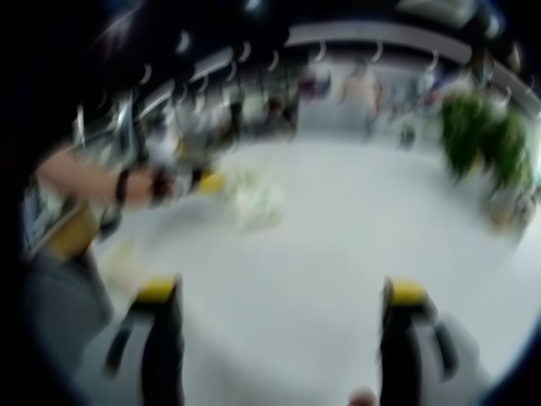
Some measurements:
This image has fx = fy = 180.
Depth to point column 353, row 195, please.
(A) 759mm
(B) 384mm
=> B
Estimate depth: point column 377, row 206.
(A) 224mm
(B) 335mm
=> B
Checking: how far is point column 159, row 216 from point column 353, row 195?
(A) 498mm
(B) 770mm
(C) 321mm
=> A
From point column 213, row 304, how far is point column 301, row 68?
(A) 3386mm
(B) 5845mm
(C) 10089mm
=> B
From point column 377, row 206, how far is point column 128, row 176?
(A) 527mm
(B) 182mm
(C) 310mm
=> A
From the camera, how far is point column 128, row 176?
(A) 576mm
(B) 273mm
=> B
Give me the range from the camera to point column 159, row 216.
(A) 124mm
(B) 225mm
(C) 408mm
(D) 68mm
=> C
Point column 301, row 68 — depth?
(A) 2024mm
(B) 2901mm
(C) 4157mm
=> C
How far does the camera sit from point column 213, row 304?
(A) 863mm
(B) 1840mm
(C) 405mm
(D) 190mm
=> D
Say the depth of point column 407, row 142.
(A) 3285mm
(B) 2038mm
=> B
